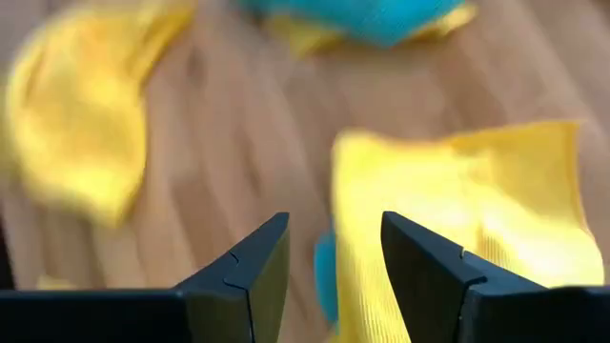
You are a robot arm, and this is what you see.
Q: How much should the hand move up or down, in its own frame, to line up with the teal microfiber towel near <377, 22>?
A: up 8.0 centimeters
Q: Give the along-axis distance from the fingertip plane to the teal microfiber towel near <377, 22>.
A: ~16.5 centimeters
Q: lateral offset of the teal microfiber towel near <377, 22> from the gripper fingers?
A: right 4.1 centimeters
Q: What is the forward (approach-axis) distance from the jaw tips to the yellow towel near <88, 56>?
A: ~20.3 centimeters
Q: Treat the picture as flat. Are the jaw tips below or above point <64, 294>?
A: above
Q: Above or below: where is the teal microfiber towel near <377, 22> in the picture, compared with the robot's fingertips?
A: above
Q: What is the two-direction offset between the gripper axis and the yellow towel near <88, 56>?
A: left 21.5 centimeters, up 5.6 centimeters
